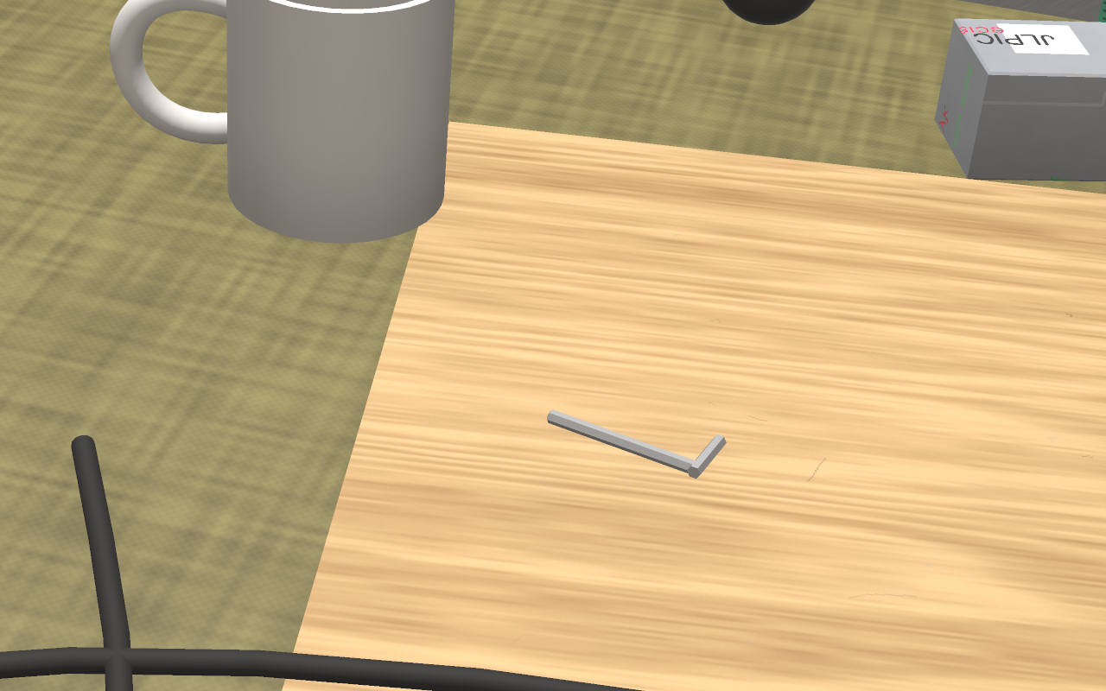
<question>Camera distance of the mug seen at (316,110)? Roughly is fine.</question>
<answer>0.64 meters</answer>
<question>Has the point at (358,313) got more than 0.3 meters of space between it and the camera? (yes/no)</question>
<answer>yes</answer>
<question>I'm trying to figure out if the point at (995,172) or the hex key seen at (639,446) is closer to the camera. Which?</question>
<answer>the hex key seen at (639,446)</answer>
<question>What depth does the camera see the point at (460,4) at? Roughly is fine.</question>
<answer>0.83 meters</answer>
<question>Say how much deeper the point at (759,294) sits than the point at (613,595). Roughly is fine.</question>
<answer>0.13 meters</answer>
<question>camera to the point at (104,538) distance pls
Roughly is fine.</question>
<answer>0.53 meters</answer>
